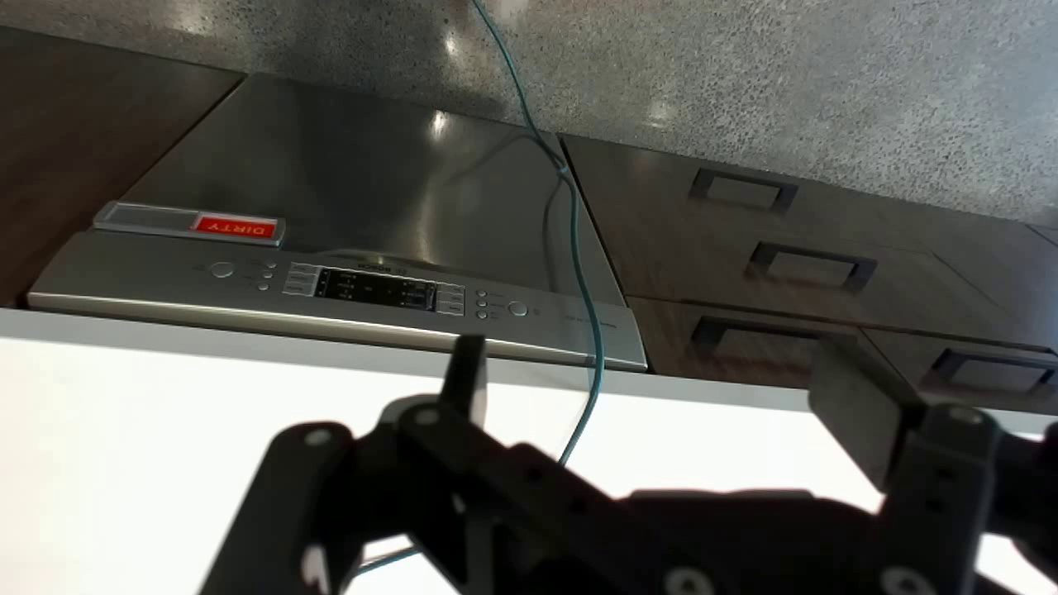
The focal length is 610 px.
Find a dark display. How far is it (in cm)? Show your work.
Position in the image: (347, 286)
Endpoints: (318, 281), (433, 297)
Span in pixels = sqrt((433 - 318)**2 + (297 - 281)**2) = 116 px
Actual span ~ 11.7 cm
Distance = focal length * actual span / span in pixels = 610 * 11.7 / 116 = 61.5 cm
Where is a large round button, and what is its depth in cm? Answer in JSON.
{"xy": [221, 269], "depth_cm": 59.5}
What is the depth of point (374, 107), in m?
1.166
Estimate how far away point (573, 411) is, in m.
0.588
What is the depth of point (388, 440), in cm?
11.4
